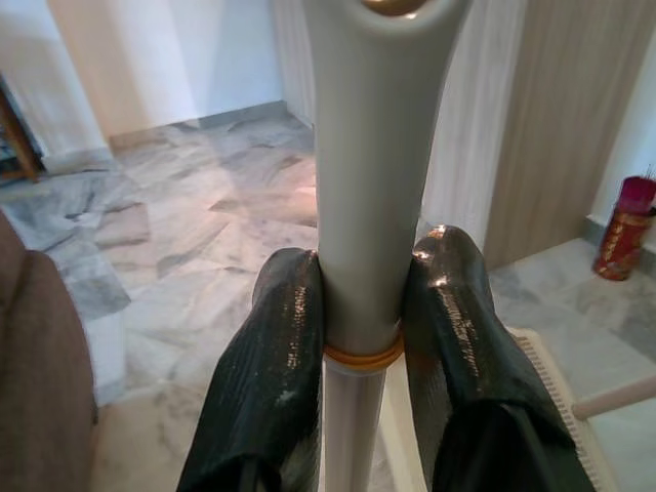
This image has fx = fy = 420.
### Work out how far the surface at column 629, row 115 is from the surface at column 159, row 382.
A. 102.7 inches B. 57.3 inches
B

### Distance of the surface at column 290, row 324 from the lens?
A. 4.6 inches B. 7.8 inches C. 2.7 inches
C

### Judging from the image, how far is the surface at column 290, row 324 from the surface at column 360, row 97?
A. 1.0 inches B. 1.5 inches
B

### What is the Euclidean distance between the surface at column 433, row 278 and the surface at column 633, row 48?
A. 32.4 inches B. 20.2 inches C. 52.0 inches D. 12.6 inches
C

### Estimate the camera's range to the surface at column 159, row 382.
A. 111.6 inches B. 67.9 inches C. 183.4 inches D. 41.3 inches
D

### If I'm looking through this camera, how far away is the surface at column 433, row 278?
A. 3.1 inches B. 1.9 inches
A

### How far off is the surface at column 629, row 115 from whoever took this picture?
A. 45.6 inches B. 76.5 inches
A

